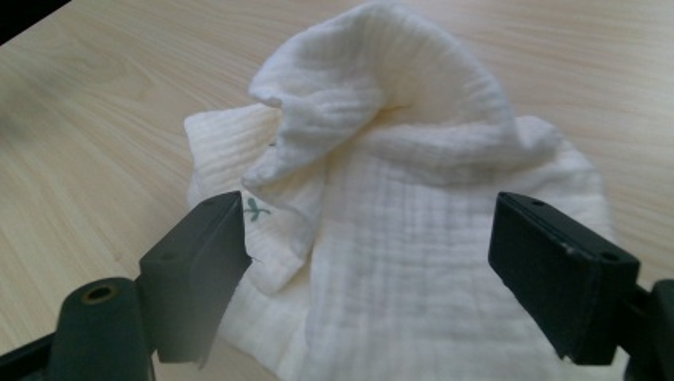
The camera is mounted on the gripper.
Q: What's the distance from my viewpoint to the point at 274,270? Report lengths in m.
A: It's about 0.173 metres away.
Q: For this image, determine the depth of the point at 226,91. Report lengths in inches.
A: That's 10.4 inches.
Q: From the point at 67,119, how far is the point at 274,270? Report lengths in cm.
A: Somewhere around 25.5 centimetres.
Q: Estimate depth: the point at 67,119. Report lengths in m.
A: Depth: 0.294 metres.
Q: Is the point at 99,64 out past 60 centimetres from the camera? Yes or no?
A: no
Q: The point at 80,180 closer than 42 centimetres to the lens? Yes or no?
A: yes
